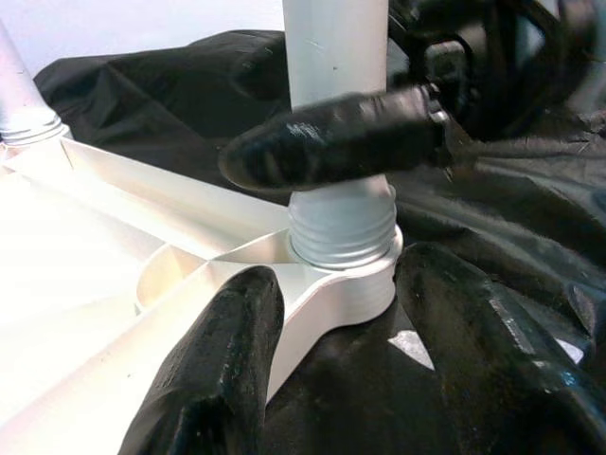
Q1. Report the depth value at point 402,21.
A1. 5.3 inches.

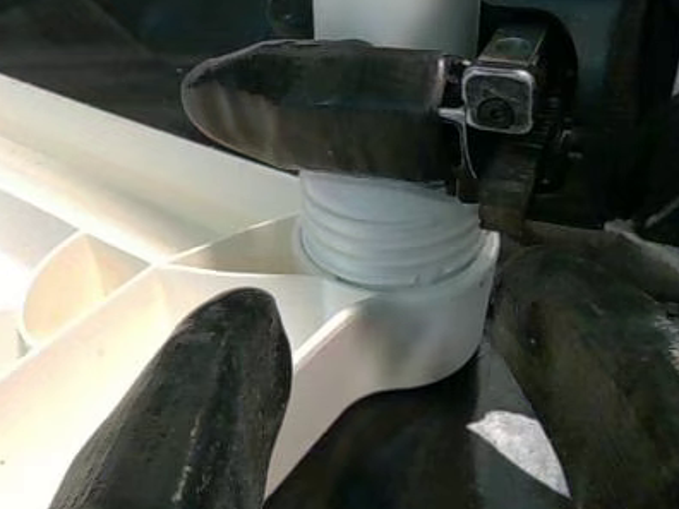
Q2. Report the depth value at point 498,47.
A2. 4.6 inches.

